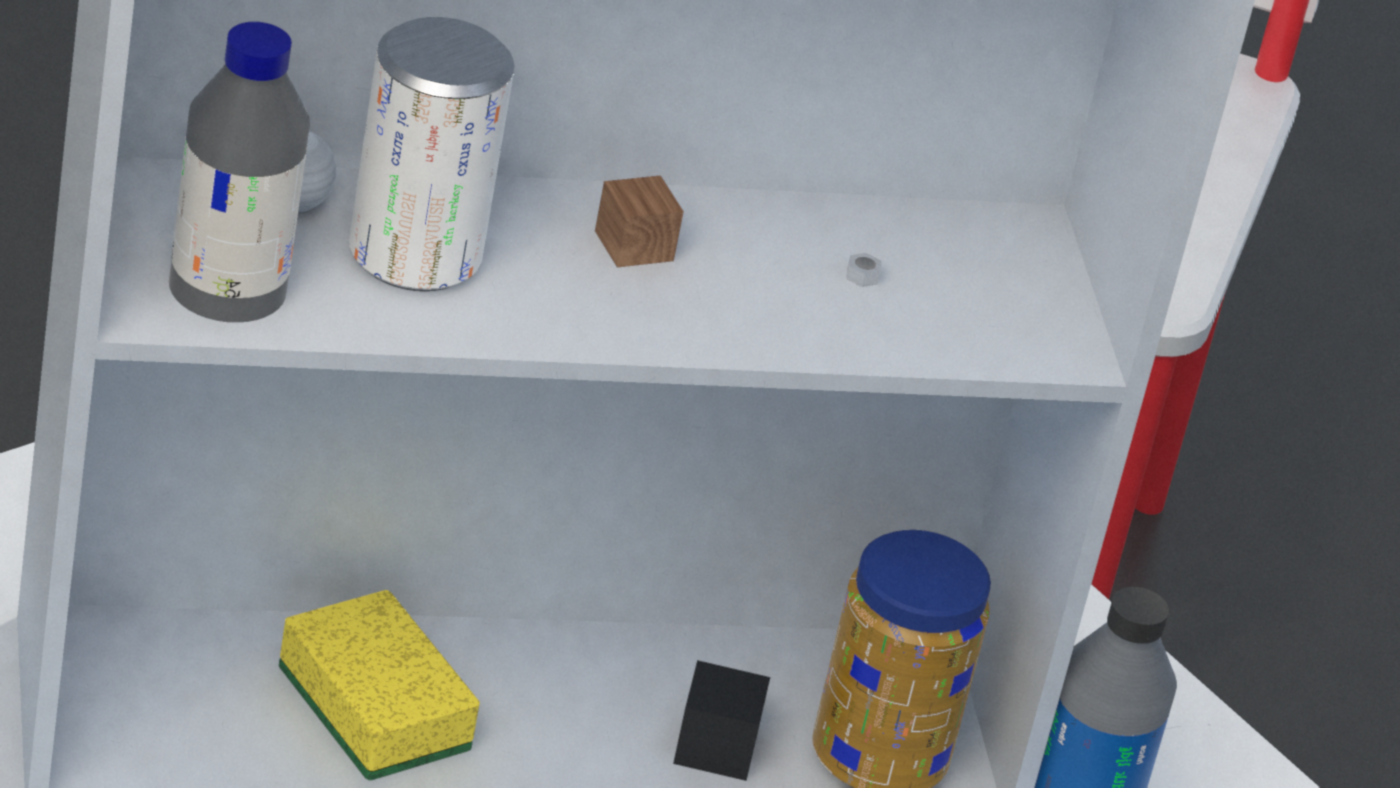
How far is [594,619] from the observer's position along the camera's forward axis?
2.58 m

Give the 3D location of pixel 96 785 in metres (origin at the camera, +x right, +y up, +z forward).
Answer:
(-0.309, -0.201, 2.413)

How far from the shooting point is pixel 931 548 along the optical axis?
2.47 m

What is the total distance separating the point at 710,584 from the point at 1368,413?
1826 mm

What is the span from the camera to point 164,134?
7.672ft

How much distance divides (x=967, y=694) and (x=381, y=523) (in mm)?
325

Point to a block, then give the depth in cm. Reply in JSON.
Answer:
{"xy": [639, 221], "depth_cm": 232.4}

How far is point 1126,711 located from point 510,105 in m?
0.45

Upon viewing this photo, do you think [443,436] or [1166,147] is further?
[443,436]

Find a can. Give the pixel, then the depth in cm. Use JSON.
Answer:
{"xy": [430, 153], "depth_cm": 224.0}

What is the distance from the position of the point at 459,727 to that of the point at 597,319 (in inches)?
10.86

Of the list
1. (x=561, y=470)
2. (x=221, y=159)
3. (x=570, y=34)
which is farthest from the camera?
(x=561, y=470)

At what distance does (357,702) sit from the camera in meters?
2.44

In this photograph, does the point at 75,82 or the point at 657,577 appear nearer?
the point at 75,82

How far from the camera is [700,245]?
2.36 metres

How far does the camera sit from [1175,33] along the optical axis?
2.27 m

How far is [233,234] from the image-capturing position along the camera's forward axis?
2.22m

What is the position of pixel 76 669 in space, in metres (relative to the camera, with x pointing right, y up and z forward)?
(-0.329, -0.145, 2.480)

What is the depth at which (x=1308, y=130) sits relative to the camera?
465.7 centimetres
